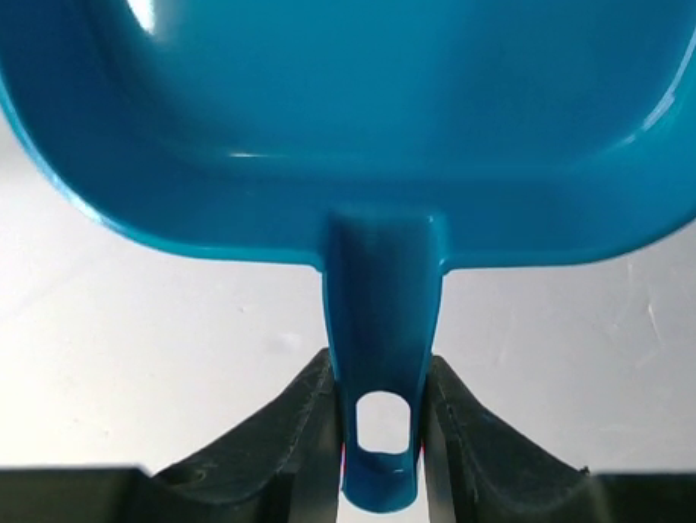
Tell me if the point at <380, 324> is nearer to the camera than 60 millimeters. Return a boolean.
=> False
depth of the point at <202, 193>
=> Approx. 108 millimeters.
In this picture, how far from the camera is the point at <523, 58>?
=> Approx. 103 millimeters.
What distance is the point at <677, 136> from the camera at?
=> Approx. 99 millimeters.
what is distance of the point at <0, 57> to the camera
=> Approx. 87 millimeters.
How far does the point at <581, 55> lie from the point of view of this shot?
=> Approx. 102 millimeters.
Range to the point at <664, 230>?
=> Approx. 92 millimeters.
